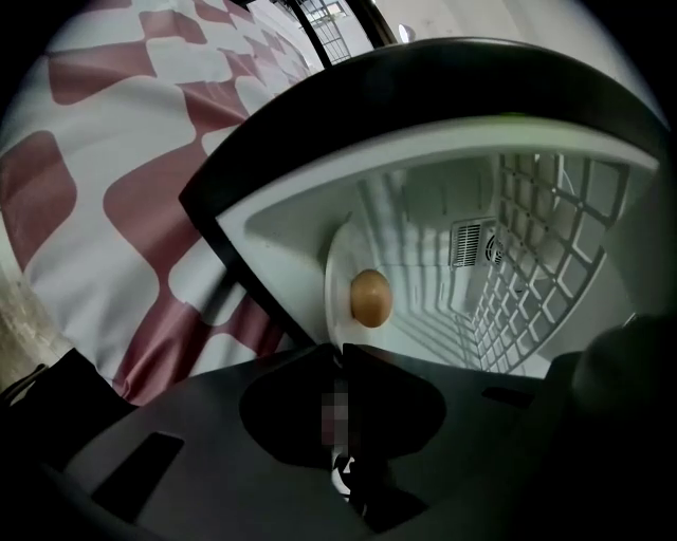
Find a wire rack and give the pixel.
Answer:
(541, 263)

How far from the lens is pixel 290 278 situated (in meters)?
0.093

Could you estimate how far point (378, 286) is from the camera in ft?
0.446

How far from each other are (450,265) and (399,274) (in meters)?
0.101

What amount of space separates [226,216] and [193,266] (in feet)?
0.167

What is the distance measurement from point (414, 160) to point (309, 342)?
14.4 centimetres

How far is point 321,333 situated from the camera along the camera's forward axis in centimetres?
13.0

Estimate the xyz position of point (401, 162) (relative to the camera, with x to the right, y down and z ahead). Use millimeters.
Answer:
(16, -27, 35)

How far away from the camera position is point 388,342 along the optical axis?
1.114ft

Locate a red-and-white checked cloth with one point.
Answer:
(127,180)

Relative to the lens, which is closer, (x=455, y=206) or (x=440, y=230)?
(x=455, y=206)

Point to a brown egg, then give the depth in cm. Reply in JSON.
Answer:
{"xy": [371, 298], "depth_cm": 13.4}

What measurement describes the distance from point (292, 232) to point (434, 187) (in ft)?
0.711

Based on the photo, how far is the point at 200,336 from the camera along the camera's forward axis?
0.255 ft

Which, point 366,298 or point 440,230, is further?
point 440,230

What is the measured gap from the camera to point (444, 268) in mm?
278

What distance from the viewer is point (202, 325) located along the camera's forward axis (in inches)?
3.20

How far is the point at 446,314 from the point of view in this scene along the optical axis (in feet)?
1.088

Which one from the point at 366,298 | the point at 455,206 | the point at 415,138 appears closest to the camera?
the point at 415,138

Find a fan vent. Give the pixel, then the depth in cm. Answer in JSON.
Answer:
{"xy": [470, 242], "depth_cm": 23.1}

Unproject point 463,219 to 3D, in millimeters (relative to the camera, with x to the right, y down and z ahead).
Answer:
(201, -80, 211)

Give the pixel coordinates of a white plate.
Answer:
(334, 276)
